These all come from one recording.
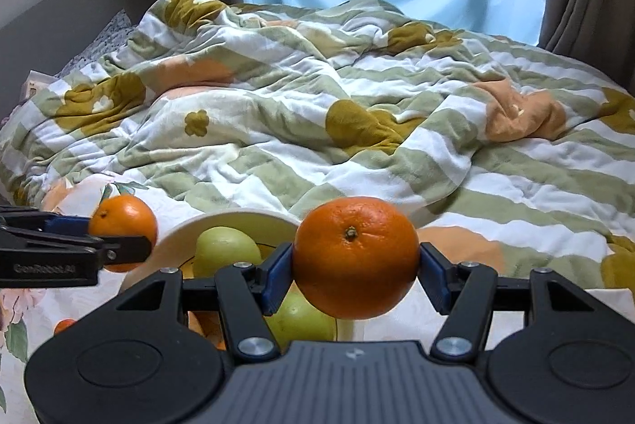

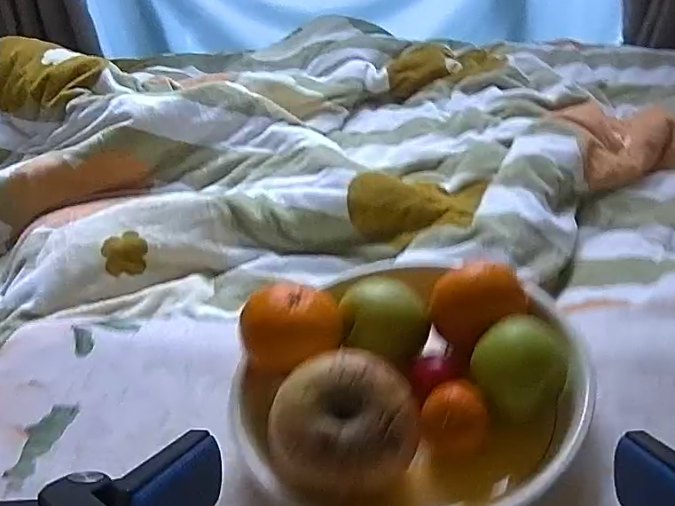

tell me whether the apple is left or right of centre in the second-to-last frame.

left

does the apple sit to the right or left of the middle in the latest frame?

right

